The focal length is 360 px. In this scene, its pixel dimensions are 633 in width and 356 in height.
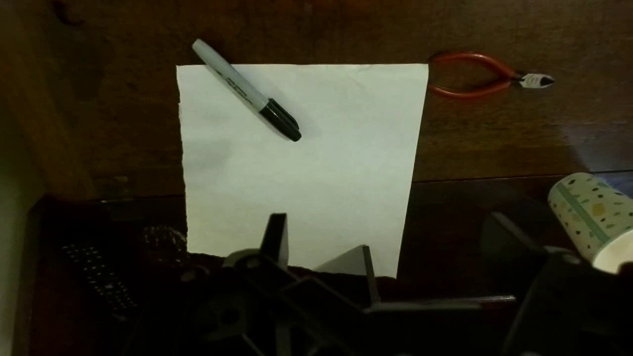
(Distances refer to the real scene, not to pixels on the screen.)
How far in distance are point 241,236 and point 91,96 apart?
236mm

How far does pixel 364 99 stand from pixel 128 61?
23.8 centimetres

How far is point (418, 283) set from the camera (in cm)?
53.1

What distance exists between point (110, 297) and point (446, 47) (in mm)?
553

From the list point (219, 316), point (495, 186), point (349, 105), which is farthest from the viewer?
point (495, 186)

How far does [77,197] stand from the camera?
1.470 ft

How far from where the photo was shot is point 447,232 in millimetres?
476

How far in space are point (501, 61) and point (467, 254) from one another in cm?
26.2

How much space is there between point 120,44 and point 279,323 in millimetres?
352

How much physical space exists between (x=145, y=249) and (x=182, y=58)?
278 mm

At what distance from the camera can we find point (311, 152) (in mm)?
414

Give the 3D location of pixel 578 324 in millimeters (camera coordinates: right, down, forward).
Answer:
(58, 32, 81)

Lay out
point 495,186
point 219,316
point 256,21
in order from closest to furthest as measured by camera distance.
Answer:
1. point 219,316
2. point 256,21
3. point 495,186

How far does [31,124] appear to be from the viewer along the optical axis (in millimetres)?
394

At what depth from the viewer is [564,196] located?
1.352 feet

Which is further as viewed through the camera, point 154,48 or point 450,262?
point 450,262

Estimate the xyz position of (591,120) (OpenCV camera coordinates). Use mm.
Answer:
(293, -63, 389)

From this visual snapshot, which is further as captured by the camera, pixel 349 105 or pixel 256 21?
pixel 349 105

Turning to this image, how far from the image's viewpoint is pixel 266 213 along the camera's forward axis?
1.519 ft

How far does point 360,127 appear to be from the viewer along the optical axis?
0.40m

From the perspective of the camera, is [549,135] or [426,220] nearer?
[549,135]

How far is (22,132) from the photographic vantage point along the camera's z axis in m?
0.40

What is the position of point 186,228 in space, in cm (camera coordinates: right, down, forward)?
(-17.2, 6.4, 47.7)
